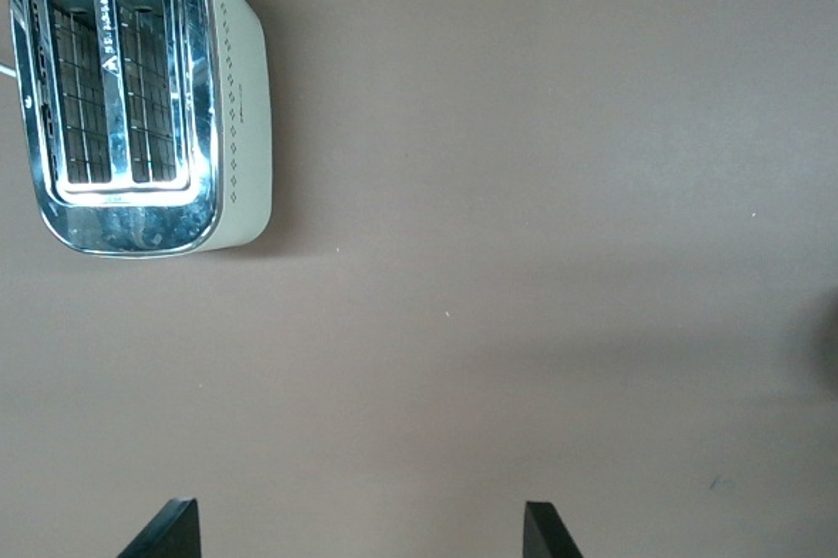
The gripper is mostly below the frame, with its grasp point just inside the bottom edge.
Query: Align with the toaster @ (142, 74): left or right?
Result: Left.
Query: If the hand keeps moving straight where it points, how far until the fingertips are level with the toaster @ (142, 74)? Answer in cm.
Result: 29.6 centimetres.
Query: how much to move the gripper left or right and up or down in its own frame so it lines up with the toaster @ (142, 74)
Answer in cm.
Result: Left: 19.3 centimetres / up: 23.9 centimetres.
